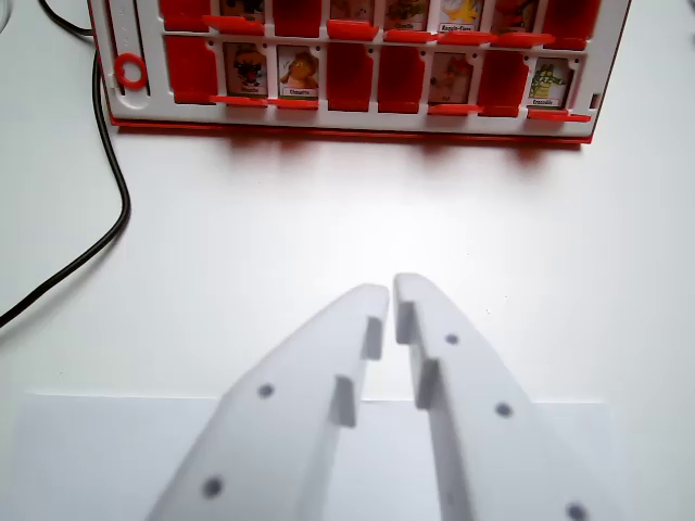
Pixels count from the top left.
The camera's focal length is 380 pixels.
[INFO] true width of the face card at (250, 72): 2.5 centimeters
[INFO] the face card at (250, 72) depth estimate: 23.3 centimeters
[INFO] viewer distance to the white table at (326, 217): 23.0 centimeters
